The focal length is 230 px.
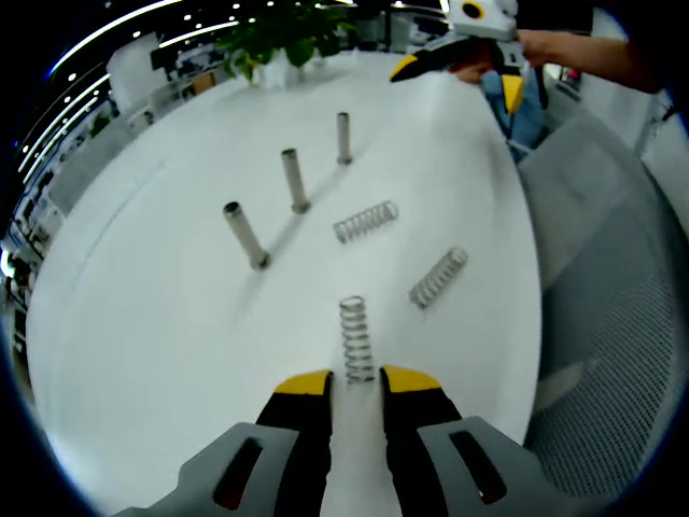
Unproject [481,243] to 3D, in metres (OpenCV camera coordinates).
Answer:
(0.110, -0.017, 0.172)

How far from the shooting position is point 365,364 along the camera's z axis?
0.12m

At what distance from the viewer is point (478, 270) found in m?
0.16

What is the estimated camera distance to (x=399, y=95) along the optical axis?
392 mm

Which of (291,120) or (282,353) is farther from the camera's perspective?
(291,120)

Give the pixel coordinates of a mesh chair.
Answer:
(615, 354)

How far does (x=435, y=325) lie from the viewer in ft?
0.45

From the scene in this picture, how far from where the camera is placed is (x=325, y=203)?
0.647 feet

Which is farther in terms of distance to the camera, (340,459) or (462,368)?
(462,368)

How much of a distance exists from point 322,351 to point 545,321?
20.7cm

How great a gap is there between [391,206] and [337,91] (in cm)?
40.9

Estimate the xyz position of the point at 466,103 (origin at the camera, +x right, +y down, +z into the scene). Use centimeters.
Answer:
(27.9, -38.9, 40.4)

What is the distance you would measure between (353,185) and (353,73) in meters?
0.62

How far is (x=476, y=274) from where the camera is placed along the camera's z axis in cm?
15.7

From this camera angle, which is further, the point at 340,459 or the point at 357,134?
the point at 357,134

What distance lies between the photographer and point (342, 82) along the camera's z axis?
0.46 m

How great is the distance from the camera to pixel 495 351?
0.12 m

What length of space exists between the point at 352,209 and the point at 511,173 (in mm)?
233
